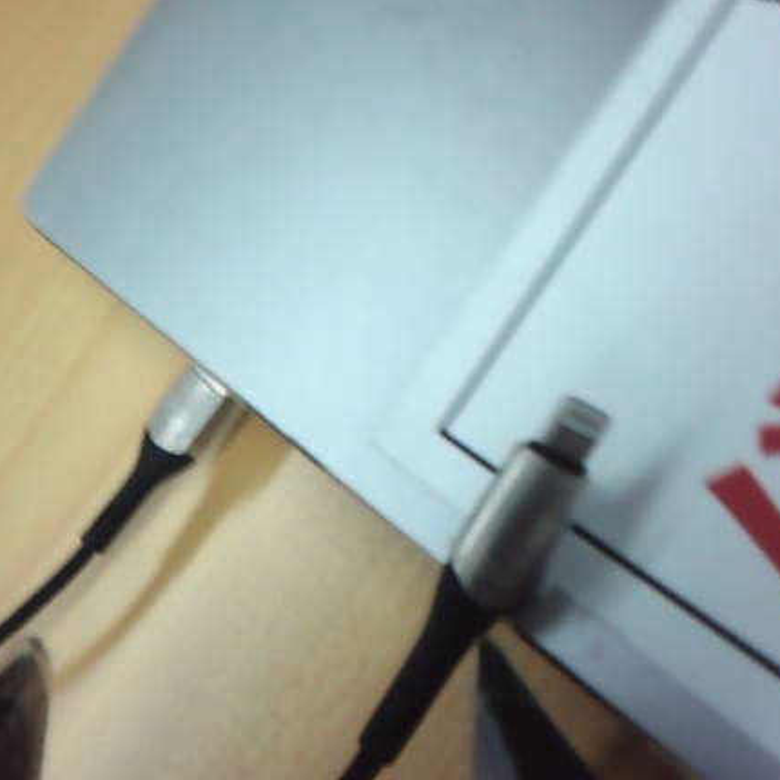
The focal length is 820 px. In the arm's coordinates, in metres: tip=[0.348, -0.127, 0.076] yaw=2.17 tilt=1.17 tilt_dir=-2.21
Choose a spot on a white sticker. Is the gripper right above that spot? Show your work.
White sticker: at (713, 327)
Going straight down, the gripper lands at: (381, 709)
Gap right in the picture ≈ 0.054 m
Gap up in the picture ≈ 0.040 m
Picture right, in the arm's axes = (cos(yaw), sin(yaw)) = (cos(2.17), sin(2.17)) = (-0.564, 0.826)
Picture up, in the arm's axes = (-sin(yaw), cos(yaw)) = (-0.826, -0.564)
Move = gap right · picture right + gap up · picture up = 0.054 · (-0.564, 0.826) + 0.040 · (-0.826, -0.564) = (-0.063, 0.022) m
Target = tip + move = (0.348, -0.127) + (-0.063, 0.022) = (0.285, -0.105) m
Length of the move = √((-0.063)² + 0.022²) = 0.067 m
Lined up (within 0.02 m)? 0.067 ≥ 0.02, so no
